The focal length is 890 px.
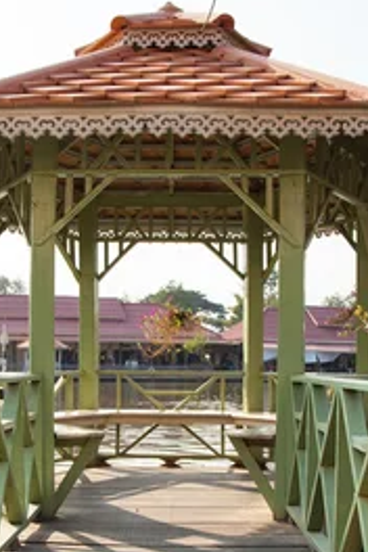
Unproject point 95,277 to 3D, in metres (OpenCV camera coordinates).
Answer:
(-1.02, 0.02, 10.27)

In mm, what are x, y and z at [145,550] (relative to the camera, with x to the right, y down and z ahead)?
(-236, 1690, 5334)

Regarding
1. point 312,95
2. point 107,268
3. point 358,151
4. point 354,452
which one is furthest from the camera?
point 107,268

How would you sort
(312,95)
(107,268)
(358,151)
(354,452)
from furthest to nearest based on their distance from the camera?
(107,268) > (358,151) > (312,95) > (354,452)

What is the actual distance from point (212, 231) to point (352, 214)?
2.62 meters

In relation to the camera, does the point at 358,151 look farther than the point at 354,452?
Yes

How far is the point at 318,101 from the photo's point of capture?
5946mm

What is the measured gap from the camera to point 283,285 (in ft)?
20.9

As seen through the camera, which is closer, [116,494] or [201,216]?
[116,494]

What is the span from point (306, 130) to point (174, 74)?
1.36 metres

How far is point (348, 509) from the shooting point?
14.7 feet

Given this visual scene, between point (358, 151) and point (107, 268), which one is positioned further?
point (107, 268)

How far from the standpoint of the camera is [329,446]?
4919 mm

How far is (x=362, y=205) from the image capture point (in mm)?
7404

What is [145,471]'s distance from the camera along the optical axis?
948 centimetres

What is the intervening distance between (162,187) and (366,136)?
3562 mm

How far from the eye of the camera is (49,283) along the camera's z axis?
6413mm

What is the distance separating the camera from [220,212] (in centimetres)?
1066

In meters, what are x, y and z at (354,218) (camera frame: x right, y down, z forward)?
(1.54, -0.51, 8.26)

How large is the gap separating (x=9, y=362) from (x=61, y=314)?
13.7ft

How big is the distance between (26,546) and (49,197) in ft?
8.00

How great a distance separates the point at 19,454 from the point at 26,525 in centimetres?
51

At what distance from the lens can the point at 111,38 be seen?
28.3 feet
